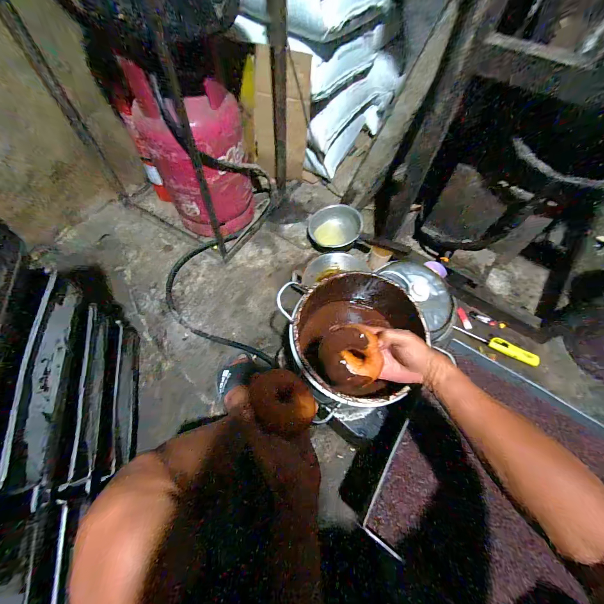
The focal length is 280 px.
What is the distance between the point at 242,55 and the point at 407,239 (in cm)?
82.3

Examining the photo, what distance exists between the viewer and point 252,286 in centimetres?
95.6

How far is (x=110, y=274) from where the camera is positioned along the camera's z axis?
93.4 centimetres

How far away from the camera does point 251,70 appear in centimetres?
83.7

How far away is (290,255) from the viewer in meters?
1.037

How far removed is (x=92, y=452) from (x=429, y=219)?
1149mm

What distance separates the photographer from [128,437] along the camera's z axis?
0.661m

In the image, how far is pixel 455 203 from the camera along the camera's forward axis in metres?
0.931

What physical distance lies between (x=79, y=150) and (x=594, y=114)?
1399mm

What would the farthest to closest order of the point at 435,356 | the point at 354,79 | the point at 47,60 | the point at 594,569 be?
the point at 354,79
the point at 47,60
the point at 435,356
the point at 594,569

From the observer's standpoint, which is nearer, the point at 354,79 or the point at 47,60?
the point at 47,60

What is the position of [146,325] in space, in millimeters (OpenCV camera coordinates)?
(-482, 75, 862)

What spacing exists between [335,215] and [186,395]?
31.29 inches

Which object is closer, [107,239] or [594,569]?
[594,569]

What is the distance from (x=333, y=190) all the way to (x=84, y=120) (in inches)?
35.17

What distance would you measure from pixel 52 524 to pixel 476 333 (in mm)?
1087

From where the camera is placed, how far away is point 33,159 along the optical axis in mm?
838

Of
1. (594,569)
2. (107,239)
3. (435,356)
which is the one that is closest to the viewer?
(594,569)

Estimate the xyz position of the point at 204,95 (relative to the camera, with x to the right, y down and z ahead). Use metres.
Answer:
(-0.248, -0.527, 0.709)

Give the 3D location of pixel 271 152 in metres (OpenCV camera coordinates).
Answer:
(-0.114, -0.564, 1.050)

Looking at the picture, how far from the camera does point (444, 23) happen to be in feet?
1.931

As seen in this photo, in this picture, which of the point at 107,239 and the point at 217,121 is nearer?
the point at 217,121

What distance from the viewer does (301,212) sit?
117.8 centimetres
